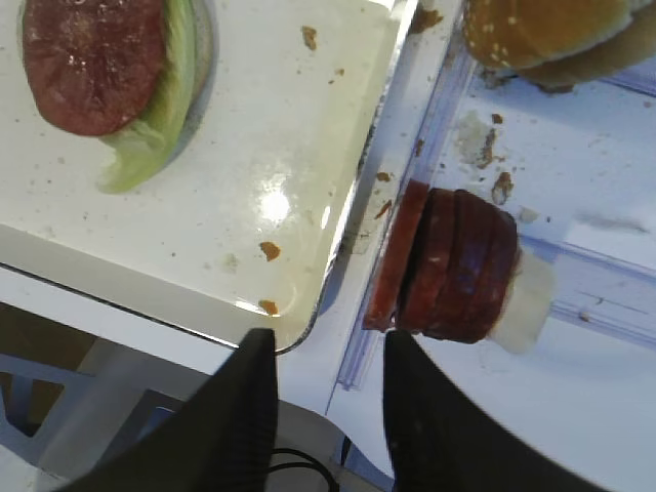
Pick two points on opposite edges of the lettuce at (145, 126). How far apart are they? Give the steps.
True size ≈ 9.3 cm
Opposite edges: (116, 192), (194, 21)
Size in pixels = √((194 - 116)² + (192 - 21)²) = 188 px
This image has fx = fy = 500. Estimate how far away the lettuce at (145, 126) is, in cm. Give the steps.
Depth = focal length × true size / size in pixels = 500 × 9.3 / 188 = 24.7 cm
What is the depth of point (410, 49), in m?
0.227
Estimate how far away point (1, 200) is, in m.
0.276
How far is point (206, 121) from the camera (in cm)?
24.7
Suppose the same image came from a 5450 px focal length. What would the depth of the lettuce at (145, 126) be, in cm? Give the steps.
Depth = focal length × true size / size in pixels = 5450 × 9.3 / 188 = 269.6 cm
